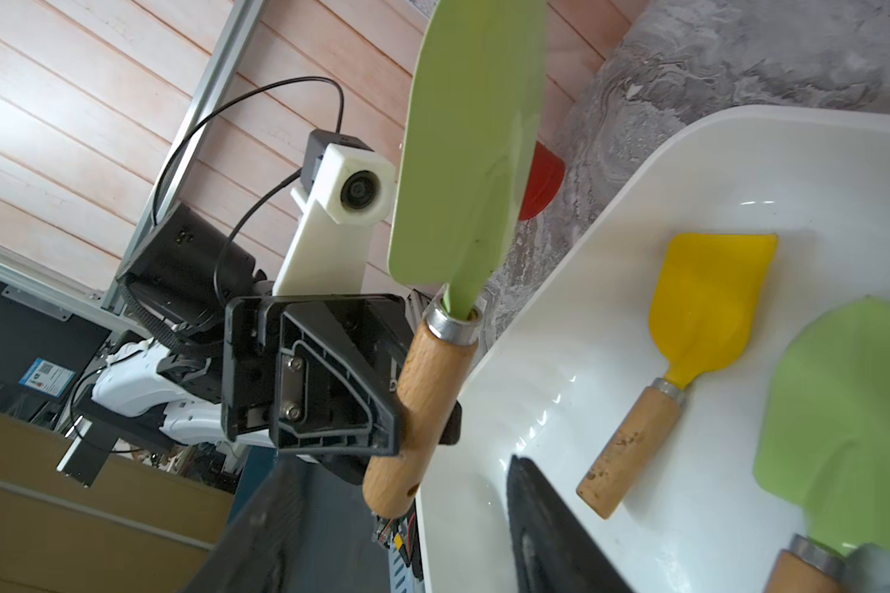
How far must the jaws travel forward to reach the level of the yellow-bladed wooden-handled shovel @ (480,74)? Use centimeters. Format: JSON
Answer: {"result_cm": 4.7}
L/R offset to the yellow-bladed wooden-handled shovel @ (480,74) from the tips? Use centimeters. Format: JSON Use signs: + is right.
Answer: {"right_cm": 1.7}
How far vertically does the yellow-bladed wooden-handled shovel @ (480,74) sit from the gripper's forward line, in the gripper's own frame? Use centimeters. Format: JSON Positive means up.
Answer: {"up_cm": 8.0}
